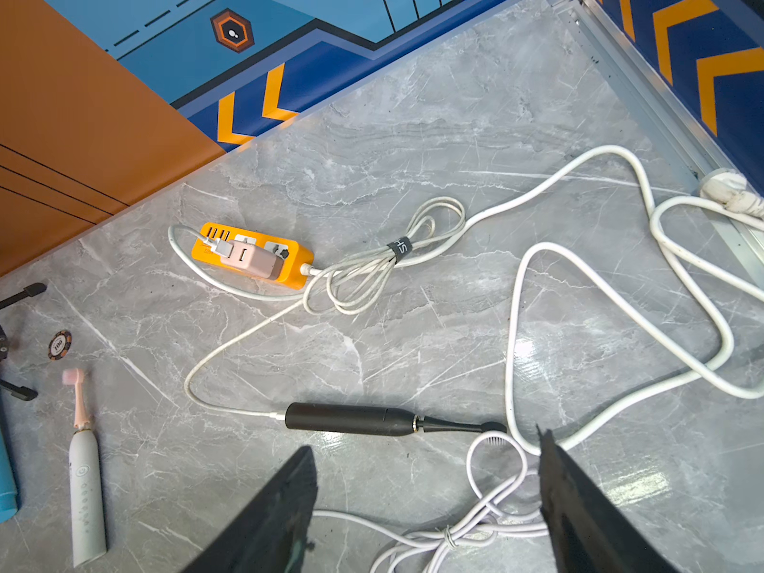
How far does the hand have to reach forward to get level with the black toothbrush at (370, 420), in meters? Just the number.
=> 0.16
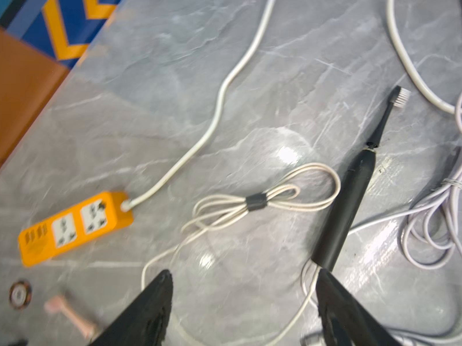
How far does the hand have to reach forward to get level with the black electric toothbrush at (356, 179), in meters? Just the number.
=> 0.13
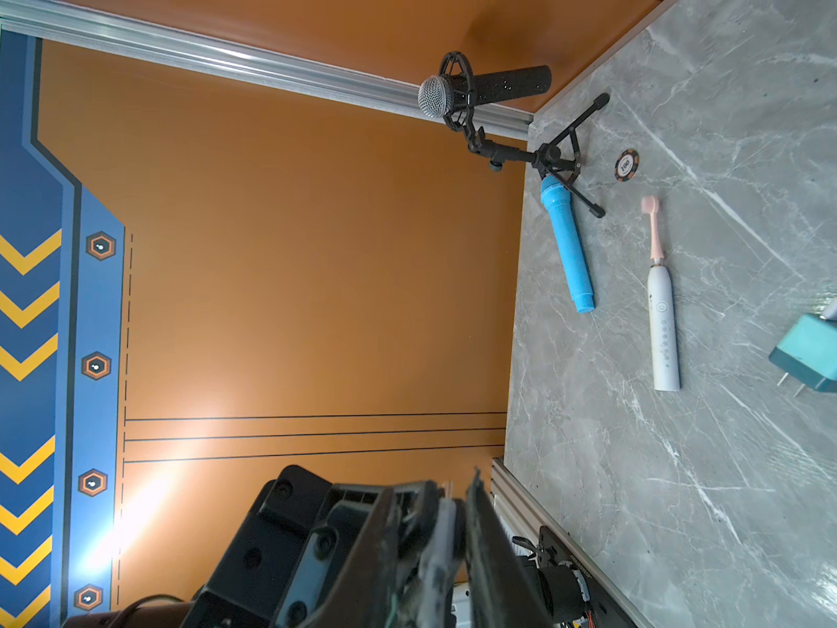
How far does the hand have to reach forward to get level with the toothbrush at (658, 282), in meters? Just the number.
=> 0.32
